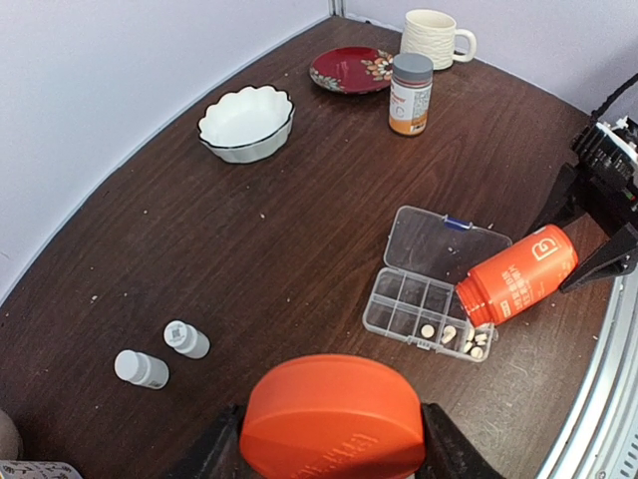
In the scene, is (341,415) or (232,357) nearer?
(341,415)

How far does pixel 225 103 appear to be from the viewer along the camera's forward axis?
46.0cm

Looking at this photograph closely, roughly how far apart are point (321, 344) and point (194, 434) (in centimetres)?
16.1

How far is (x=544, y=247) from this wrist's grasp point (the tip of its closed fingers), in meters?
0.222

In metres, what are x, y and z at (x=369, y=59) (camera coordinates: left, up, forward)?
(-0.074, 0.344, 0.539)

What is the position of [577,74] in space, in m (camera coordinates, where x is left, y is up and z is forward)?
(-0.473, 0.332, 0.455)

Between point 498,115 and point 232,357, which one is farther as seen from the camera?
point 498,115

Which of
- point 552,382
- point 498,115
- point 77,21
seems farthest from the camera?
point 498,115

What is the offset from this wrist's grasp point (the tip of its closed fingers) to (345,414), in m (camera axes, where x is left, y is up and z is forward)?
(-0.003, 0.016, -0.024)

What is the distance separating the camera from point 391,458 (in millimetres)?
75

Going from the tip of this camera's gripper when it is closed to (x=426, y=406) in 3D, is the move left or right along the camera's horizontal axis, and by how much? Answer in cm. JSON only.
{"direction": "right", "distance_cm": 2.7}

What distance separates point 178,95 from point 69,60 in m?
0.218

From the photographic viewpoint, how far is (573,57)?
43.8 cm

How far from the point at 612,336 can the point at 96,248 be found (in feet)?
2.226

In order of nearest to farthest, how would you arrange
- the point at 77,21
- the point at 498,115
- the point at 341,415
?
the point at 341,415 < the point at 77,21 < the point at 498,115

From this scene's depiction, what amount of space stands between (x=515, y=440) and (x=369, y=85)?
52.7cm

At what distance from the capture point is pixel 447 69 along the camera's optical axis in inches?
20.79

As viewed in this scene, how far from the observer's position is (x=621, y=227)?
0.666ft

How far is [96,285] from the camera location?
373 mm

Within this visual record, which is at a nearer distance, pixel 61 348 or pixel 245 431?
pixel 245 431

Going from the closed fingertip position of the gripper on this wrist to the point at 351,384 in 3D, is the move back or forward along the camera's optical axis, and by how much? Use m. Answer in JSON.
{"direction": "back", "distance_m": 0.018}

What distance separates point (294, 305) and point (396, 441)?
0.275 m

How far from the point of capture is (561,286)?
226 mm

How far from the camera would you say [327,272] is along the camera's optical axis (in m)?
0.356

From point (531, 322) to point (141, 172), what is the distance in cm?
57.0

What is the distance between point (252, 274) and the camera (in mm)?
363

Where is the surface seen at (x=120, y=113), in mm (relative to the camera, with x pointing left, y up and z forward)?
(343, 224, 448)
